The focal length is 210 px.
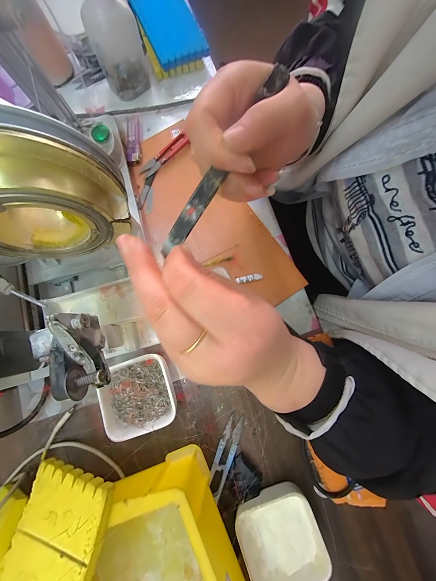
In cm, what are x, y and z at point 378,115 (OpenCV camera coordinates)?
(13.6, -14.9, 18.2)

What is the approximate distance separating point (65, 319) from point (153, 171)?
0.265 m

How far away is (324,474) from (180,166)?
1.463 ft

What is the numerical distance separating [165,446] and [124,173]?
14.53 inches

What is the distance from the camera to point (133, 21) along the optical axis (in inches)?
11.20

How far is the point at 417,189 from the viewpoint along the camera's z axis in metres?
0.187

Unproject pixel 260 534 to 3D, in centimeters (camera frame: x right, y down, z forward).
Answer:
(4.6, 27.0, 23.6)

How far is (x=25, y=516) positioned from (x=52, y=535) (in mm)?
30

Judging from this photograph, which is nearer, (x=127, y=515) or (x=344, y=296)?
(x=127, y=515)

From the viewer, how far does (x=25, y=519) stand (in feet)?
0.580

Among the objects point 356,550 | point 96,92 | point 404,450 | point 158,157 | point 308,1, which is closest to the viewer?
point 404,450

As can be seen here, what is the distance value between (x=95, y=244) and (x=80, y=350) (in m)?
0.092

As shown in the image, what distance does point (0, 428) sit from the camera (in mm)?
272

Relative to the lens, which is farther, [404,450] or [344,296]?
[344,296]

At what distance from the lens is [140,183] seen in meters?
0.319

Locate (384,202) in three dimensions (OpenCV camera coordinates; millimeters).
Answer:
(164, -86, 210)

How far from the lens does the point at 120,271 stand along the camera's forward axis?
27.6 cm

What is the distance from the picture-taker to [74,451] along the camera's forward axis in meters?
0.264

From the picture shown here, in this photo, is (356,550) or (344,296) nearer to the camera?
(356,550)

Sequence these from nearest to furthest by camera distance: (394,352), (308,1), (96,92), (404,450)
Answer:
(404,450) → (394,352) → (96,92) → (308,1)

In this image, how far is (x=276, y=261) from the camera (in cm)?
29.6

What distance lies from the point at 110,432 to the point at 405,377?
29.7 cm

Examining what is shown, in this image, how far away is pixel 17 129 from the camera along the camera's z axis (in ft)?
0.365
